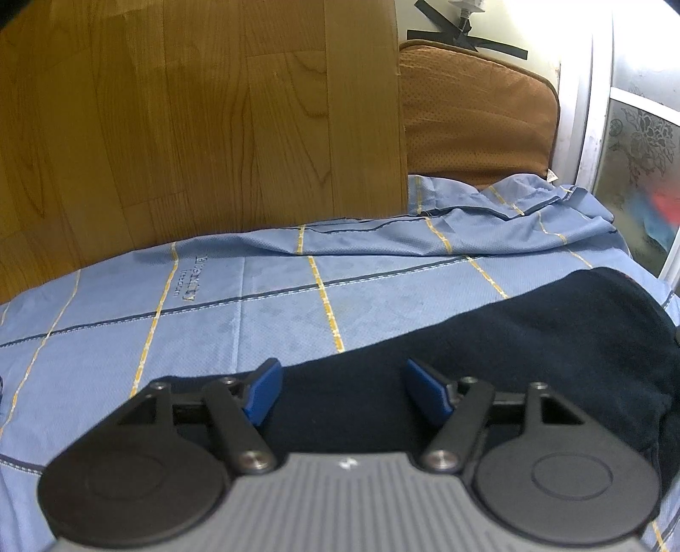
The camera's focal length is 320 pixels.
[request] quick check: pixel (94, 415) or pixel (454, 101) closer to cam?
[reply] pixel (94, 415)
[request] Is pixel (222, 209) farther from the camera than pixel (240, 357), or is it the other way around?
[reply] pixel (222, 209)
[request] Give me the direct distance from pixel (240, 357) to pixel (142, 219). Report lengths in centimeters.
[reply] about 22.8 cm
[request] Range to pixel (142, 219)? Report lengths in centimeters.
[reply] about 30.4 cm
[request] Let me know whether pixel (352, 346) is farther from the camera than 47 cm.
[reply] no
[request] What is the distance between the camera and pixel (336, 74)? Report lengths in centimeters.
[reply] about 28.4 cm
